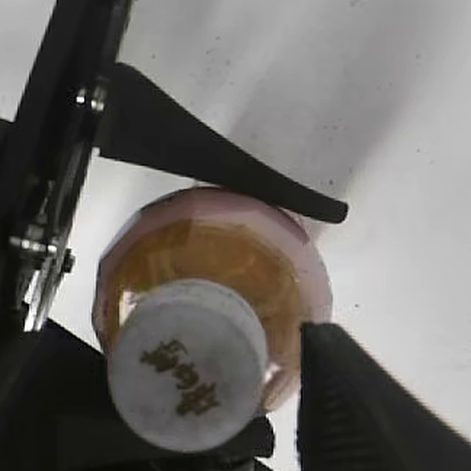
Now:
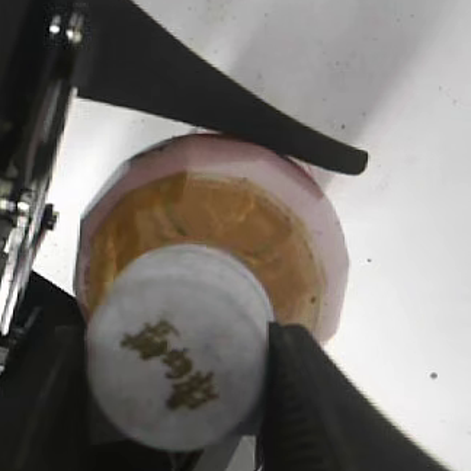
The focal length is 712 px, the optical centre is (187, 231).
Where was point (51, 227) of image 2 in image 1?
[68, 270]
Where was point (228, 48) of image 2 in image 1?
[226, 111]
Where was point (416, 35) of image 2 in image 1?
[396, 101]
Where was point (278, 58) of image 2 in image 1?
[271, 121]
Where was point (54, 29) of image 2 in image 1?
[80, 100]
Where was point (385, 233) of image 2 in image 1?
[372, 280]
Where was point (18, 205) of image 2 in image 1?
[48, 247]
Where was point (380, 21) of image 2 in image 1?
[363, 88]
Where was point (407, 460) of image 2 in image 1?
on the gripper
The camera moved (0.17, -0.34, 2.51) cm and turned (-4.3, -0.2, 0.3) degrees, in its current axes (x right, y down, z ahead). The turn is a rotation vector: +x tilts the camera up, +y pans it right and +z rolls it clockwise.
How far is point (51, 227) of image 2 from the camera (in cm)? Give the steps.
In image 1: (68, 270)
Lens distortion: small
Corrected for the turn = (68, 270) rotated by (4.3, 0.2, -0.3) degrees = (71, 217)
Parallax in x = 71 - 51 = 20 px
Pixels from centre = 71 - 187 = -116 px
Depth = (focal length * move right - pixels from centre * move ahead) / parallax = (712 * 0.17 - (-116) * 2.51) / 20 = (121.04 - (-291.16)) / 20 = 412.2 / 20 = 20.6 cm
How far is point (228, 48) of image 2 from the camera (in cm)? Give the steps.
In image 1: (226, 111)
Lens distortion: small
Corrected for the turn = (226, 111) rotated by (4.3, 0.2, -0.3) degrees = (228, 55)
Parallax in y = 55 - 48 = 7 px, too small to triangulate
Depth by eye ≈ 30.8 cm
